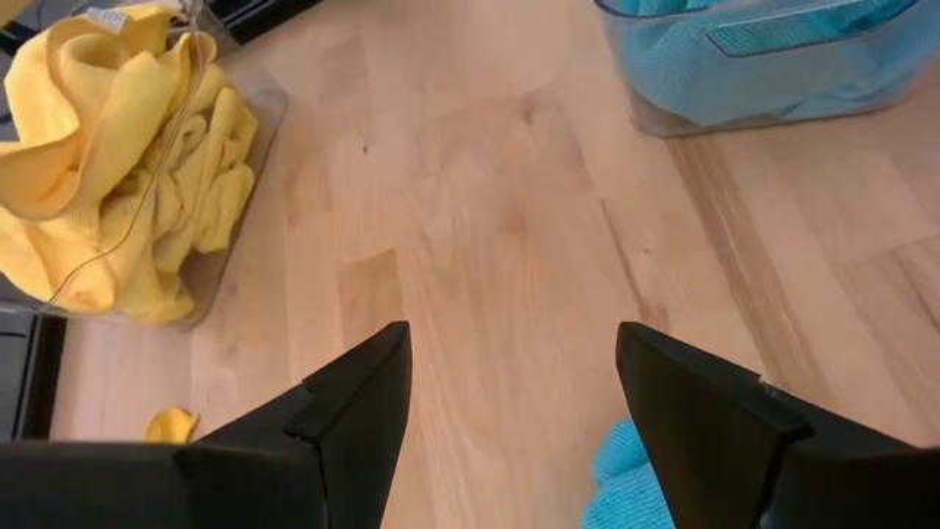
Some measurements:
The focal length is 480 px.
remaining fingertip advance to the yellow cloth at (x=171, y=426)? (in millimetres)
191 mm

Do I correct left or right to get aligned with the yellow cloth at (x=171, y=426)?
left

